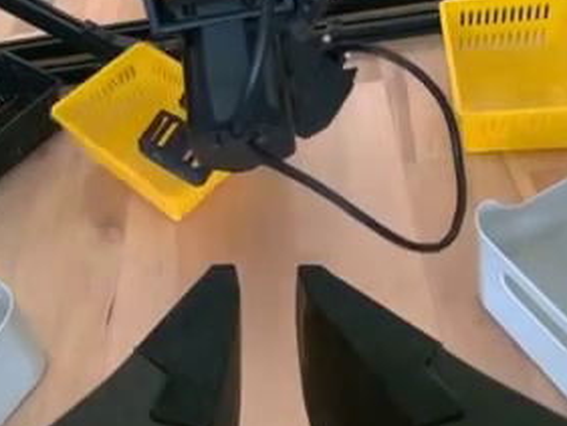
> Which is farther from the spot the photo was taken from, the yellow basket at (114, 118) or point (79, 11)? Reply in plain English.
It's point (79, 11).
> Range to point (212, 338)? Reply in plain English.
The depth is 76 mm.
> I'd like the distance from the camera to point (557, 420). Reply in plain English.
Somewhere near 62 mm.
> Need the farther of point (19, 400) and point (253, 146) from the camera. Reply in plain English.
Point (19, 400), it's more distant.
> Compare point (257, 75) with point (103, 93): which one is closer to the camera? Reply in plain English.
Point (257, 75), by the look of it.
